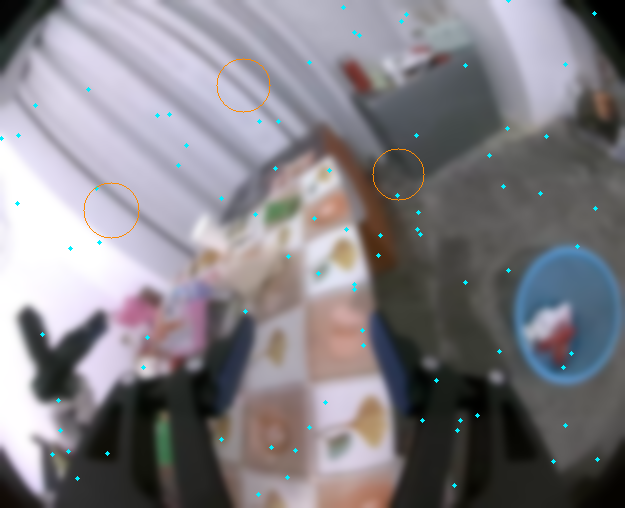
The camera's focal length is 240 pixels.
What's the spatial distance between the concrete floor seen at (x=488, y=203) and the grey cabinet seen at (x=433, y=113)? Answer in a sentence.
The straight-line distance between the concrete floor seen at (x=488, y=203) and the grey cabinet seen at (x=433, y=113) is 39.4 cm.
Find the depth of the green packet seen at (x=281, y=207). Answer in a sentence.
In this image, the depth of the green packet seen at (x=281, y=207) is roughly 43.8 cm.
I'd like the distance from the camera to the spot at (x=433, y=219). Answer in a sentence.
From the viewpoint of this photo, the spot at (x=433, y=219) is 79.9 cm away.
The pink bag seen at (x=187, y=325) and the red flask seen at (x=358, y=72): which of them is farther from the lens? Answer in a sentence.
Between the pink bag seen at (x=187, y=325) and the red flask seen at (x=358, y=72), the greater distance from the camera belongs to the red flask.
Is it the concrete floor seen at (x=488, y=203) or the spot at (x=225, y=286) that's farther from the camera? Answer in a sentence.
Between the concrete floor seen at (x=488, y=203) and the spot at (x=225, y=286), the one lying at greater depth is the concrete floor seen at (x=488, y=203).
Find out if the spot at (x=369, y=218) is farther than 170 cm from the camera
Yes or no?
No.
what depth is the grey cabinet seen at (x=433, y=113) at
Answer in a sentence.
Along the camera's viewing axis, the grey cabinet seen at (x=433, y=113) is 71.3 cm out.
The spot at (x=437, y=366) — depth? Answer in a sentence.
As far as I can tell, the spot at (x=437, y=366) is 7.1 cm from the camera.
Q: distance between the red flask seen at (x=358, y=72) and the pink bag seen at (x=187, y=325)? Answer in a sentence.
The estimated distance from the pink bag seen at (x=187, y=325) to the red flask seen at (x=358, y=72) is 109.0 cm.
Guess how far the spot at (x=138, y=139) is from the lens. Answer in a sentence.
The range from the camera to the spot at (x=138, y=139) is 90.8 cm.
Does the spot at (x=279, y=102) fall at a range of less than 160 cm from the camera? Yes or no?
Yes.
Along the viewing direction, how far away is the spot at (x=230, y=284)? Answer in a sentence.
Seen from the camera, the spot at (x=230, y=284) lies at a depth of 43.2 cm.
